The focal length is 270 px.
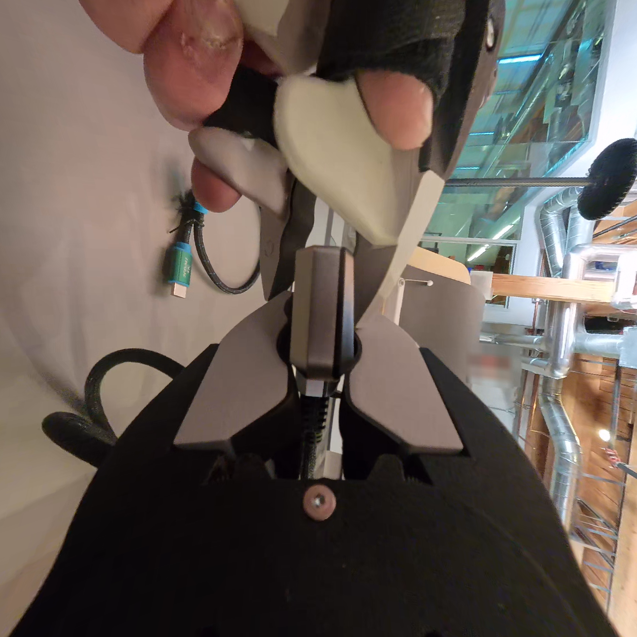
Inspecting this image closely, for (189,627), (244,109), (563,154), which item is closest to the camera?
(189,627)

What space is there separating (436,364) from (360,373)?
0.085 ft

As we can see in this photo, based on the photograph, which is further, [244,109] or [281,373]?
[244,109]

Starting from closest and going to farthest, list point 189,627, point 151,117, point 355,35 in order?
1. point 189,627
2. point 355,35
3. point 151,117

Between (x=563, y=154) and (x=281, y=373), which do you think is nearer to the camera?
(x=281, y=373)

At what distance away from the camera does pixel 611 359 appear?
312.0 cm

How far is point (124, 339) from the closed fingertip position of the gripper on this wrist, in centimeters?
13.8

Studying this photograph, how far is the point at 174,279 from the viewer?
199 millimetres

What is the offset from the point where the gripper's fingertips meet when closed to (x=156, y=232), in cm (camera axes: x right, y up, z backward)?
(-11.7, 5.2, -4.9)

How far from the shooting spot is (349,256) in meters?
0.077

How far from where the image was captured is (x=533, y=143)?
367.8 centimetres

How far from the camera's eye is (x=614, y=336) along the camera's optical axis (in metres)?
2.286

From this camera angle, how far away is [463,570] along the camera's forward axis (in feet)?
0.137

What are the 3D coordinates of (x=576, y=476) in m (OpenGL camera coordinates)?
(2.542, -1.553, -2.630)

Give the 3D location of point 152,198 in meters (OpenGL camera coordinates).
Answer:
(-0.116, 0.083, -0.186)

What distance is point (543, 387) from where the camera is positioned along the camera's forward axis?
3170mm

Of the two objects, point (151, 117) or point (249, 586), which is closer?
point (249, 586)

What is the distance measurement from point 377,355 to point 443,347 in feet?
1.637

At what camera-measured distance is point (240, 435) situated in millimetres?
64

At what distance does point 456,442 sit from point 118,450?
78 mm

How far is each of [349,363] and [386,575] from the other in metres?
0.047

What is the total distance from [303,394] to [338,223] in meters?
0.696

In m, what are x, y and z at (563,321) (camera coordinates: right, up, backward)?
(2.413, -0.028, -2.632)

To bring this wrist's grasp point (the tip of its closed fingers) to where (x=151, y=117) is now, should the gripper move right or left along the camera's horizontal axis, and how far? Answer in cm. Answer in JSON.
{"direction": "left", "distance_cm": 11.2}

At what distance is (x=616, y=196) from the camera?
4.644 feet

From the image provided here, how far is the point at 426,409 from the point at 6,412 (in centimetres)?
18.7

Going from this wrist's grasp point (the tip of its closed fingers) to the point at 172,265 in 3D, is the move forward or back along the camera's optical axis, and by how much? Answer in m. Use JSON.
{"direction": "forward", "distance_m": 0.059}
